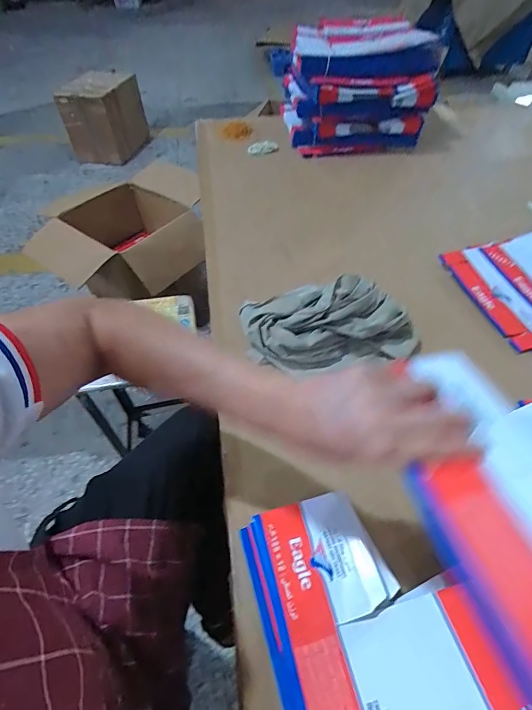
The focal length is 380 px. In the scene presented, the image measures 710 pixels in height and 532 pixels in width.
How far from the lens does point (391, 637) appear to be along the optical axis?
347 millimetres

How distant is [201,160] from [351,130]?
0.40 metres

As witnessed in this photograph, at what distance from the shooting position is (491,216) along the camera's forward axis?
1104 mm

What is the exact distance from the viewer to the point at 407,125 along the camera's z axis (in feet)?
3.25

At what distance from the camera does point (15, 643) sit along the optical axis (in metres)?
0.19

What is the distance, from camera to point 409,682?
328 millimetres

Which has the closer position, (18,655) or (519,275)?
(18,655)

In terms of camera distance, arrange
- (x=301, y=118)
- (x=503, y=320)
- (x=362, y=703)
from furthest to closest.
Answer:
(x=301, y=118) → (x=503, y=320) → (x=362, y=703)

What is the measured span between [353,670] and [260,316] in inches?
16.77

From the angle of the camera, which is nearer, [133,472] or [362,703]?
[362,703]

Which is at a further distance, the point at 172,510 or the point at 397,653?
the point at 172,510

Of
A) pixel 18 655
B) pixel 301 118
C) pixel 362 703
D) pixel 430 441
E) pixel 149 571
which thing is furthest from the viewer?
pixel 301 118

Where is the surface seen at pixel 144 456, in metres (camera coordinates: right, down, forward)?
(-0.172, 0.144, 0.537)

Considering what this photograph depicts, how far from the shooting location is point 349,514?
411 mm

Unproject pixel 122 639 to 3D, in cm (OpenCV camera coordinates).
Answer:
(-15.3, 30.4, 40.5)

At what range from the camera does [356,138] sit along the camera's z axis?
1.01 metres

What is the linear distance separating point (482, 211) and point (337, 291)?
2.723 feet

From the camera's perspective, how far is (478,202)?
109.9 cm

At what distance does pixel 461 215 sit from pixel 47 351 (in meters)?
1.17

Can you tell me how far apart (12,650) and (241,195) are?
1.08 meters

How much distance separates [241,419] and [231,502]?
0.19 meters

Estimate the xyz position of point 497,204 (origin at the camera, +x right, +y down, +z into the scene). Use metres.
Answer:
(0.668, -0.434, 1.098)

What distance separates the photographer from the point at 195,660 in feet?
3.05
